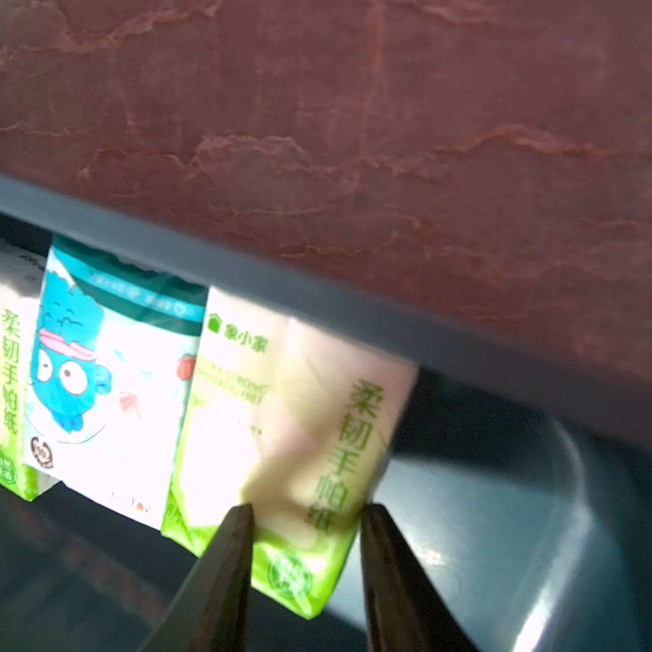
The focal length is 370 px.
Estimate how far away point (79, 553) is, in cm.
16.1
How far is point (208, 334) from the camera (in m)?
0.090
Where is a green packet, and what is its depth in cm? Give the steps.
Pixel: (298, 397)
Edge pixels: (183, 423), (369, 494)
Span in pixels = sqrt((369 - 183)**2 + (494 - 423)**2) = 199 px
True span ~ 4.9 cm
Distance = focal length * true span / span in pixels = 370 * 4.9 / 199 = 9.1 cm
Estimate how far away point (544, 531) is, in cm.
9.9
